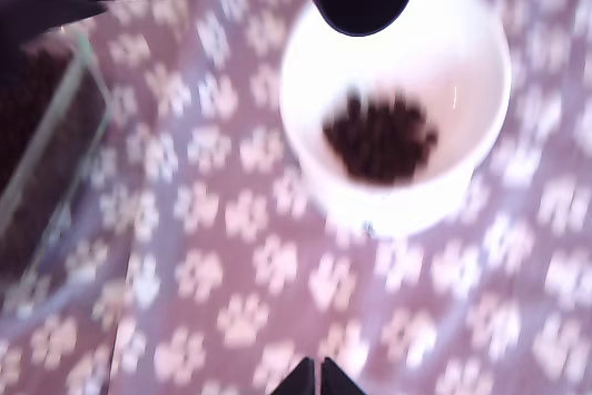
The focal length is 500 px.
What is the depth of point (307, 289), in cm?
33.0
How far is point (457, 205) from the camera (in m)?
0.338
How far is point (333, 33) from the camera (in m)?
0.304
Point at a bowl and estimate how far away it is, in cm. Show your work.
Pixel: (469, 98)
Opposite edges: (282, 117), (504, 117)
Size in the image = 504 - 282 = 222 px
Physical size: about 12.5 cm
Depth = focal length * physical size / size in the image = 500 * 12.5 / 222 = 28.2 cm
